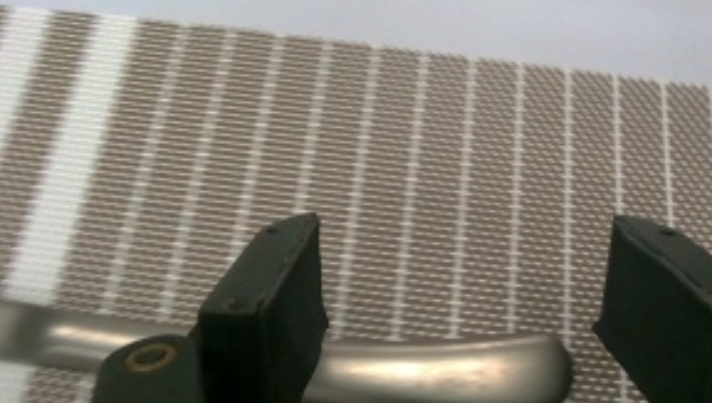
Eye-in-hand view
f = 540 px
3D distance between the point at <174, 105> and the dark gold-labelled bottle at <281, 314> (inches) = dark gold-labelled bottle not found
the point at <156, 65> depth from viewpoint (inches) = 5.8
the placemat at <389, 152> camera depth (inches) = 5.3
